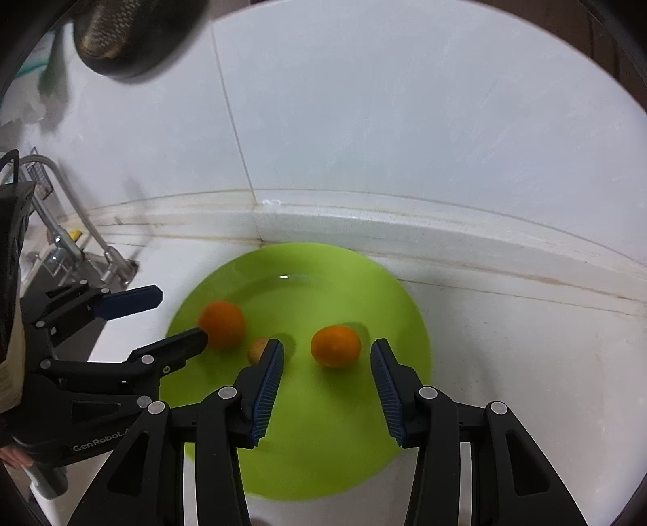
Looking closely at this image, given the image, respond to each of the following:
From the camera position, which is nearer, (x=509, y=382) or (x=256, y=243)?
(x=509, y=382)

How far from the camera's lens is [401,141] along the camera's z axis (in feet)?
0.560

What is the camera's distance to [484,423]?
60 mm

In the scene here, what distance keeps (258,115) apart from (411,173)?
14.1cm

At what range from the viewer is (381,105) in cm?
15.1

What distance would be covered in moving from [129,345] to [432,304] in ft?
1.049

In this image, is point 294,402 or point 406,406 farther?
point 294,402

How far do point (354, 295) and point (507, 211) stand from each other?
0.168 meters

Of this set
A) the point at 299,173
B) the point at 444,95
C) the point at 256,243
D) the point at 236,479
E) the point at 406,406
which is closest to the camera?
the point at 236,479

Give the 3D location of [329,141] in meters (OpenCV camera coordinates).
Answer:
(0.003, -0.114, 0.186)

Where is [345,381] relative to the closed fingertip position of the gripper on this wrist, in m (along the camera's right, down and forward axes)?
(0.013, 0.039, 0.041)

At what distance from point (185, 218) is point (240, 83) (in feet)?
0.632

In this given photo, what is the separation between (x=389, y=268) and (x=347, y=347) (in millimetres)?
108

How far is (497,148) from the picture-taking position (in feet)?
0.476

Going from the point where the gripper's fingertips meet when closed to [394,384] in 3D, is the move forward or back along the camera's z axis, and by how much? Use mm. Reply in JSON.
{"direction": "back", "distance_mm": 47}

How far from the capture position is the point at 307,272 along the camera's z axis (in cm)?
23.1

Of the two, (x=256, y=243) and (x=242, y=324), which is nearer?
(x=242, y=324)

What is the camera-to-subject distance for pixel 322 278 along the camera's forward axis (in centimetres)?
22.6

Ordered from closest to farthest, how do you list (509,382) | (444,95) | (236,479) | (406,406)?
(236,479)
(406,406)
(444,95)
(509,382)

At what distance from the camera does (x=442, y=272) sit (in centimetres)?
23.2

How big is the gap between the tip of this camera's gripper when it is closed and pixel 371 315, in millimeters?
76

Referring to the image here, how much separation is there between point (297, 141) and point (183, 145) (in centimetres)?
13.5

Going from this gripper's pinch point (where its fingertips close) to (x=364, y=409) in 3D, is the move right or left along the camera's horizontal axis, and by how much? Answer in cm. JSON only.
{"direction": "right", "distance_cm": 2.5}

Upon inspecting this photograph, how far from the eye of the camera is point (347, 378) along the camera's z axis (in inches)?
6.75

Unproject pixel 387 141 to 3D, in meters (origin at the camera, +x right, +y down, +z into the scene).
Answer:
(0.049, -0.109, 0.174)

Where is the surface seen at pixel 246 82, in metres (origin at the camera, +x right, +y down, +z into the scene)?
(-0.066, -0.162, 0.152)

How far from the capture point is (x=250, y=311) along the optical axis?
21.6cm
